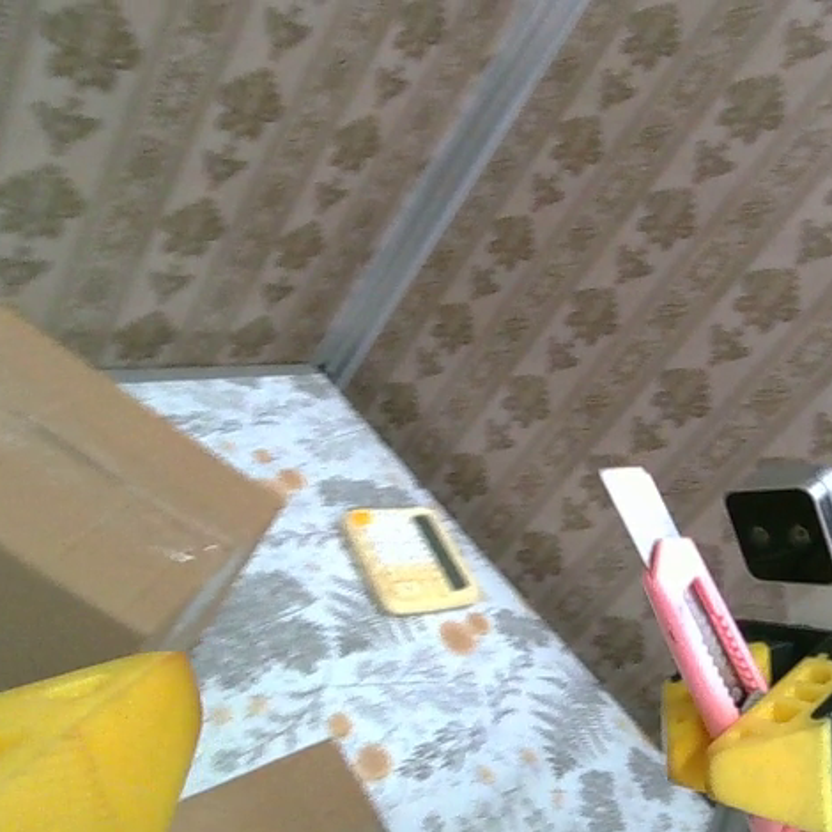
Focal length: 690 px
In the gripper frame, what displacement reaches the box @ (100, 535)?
left: 21.5 cm / down: 13.0 cm / forward: 21.8 cm
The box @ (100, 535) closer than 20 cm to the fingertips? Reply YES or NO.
NO
